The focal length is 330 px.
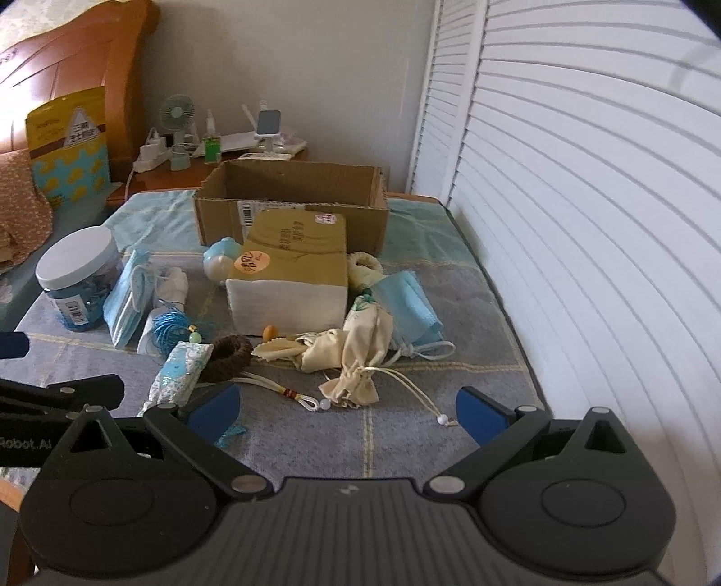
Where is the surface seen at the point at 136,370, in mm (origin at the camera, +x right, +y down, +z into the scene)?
(-182, 53, 243)

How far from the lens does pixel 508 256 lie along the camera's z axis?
35.1 centimetres

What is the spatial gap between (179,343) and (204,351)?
40 millimetres

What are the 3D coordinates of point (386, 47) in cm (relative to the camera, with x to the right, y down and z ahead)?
(11.0, -77.7, 77.1)

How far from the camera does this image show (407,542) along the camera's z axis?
42 millimetres

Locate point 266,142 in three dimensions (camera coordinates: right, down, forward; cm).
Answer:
(-24.2, -48.4, 87.2)

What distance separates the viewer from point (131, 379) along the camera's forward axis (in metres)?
0.23

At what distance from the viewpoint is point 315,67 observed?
2.667ft

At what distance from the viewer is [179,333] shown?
0.24 m

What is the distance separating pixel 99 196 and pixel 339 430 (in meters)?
0.91

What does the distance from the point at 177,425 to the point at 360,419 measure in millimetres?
174

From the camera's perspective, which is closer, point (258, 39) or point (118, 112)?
point (118, 112)

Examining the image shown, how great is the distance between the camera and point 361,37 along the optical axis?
0.75 meters

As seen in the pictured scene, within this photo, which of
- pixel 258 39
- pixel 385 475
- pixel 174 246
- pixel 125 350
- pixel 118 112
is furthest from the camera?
pixel 258 39

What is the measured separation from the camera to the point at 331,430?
224mm

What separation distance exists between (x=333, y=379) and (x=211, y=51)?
1.06 m

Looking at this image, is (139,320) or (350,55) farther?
(350,55)

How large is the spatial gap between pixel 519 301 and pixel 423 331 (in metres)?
0.14

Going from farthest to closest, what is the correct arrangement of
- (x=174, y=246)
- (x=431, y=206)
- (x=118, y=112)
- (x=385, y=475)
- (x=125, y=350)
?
(x=118, y=112)
(x=431, y=206)
(x=174, y=246)
(x=125, y=350)
(x=385, y=475)

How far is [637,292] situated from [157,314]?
0.37 m

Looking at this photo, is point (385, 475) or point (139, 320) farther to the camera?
point (139, 320)

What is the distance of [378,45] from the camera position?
767mm

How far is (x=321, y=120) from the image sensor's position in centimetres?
92.5
